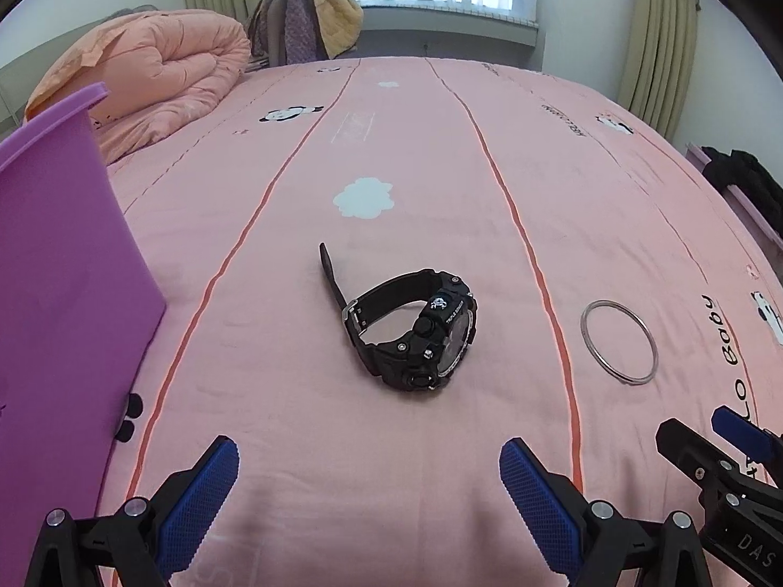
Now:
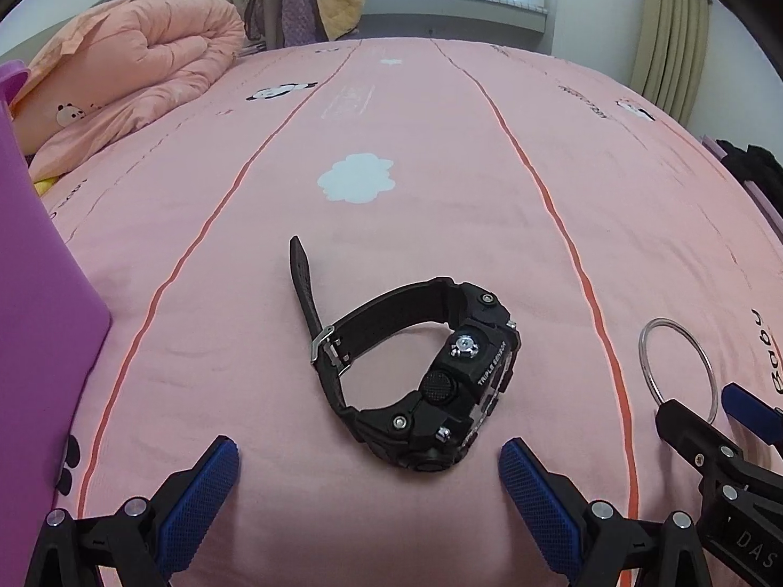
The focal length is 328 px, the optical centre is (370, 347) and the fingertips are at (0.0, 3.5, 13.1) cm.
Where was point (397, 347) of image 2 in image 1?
[398, 317]
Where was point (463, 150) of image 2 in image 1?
[448, 173]
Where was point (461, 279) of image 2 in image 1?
[439, 270]
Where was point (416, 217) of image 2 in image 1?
[410, 230]
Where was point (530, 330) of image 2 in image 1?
[491, 306]
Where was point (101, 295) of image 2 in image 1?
[157, 284]
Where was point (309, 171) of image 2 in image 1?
[325, 191]
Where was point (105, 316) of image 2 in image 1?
[161, 301]
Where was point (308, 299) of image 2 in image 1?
[335, 286]
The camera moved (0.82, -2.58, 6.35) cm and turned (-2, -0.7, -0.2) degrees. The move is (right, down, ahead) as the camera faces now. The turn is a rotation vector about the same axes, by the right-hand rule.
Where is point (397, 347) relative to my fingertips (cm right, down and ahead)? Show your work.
Same point in image 1: (398, 317)
Lens distortion: small
Corrected for the turn = (398, 317) rotated by (2, 0.7, 0.2) degrees = (402, 305)
Parallax in y = 305 − 347 = -42 px
Pixels from centre = 305 − 347 = -42 px
Depth = (focal length × move down − pixels from centre × move ahead) ÷ parallax = (328 × (-2.58) − (-42) × 6.35) ÷ (-42) = (-846.24 − (-266.7)) ÷ (-42) = -579.54 ÷ (-42) = 13.8 cm
Right of the camera = (x − centre x) × depth ÷ focal length = (397 − 370) × 13.8 ÷ 328 = 1.1 cm
Down from the camera = (y − centre y) × depth ÷ focal length = (347 − 347) × 13.8 ÷ 328 = 0.0 cm
Offset = (right, down, depth) − fingertips = (1.1, 0.0, 13.8) − (0.0, 3.5, 13.1) = (1.1, -3.5, 0.7) cm
Would the fingertips close on that exact spot? no
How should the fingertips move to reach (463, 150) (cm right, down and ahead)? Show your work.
Same point in image 1: (448, 173)
Lens distortion: too large to triangulate
Depth by eye ≈ 23.9 cm
Right of the camera ≈ 8.0 cm
Down from the camera ≈ -17.1 cm
Offset = (right, down, depth) − fingertips = (8.0, -17.1, 23.9) − (0.0, 3.5, 13.1) = (8.0, -20.6, 10.8) cm
Would the fingertips close on that exact spot? no
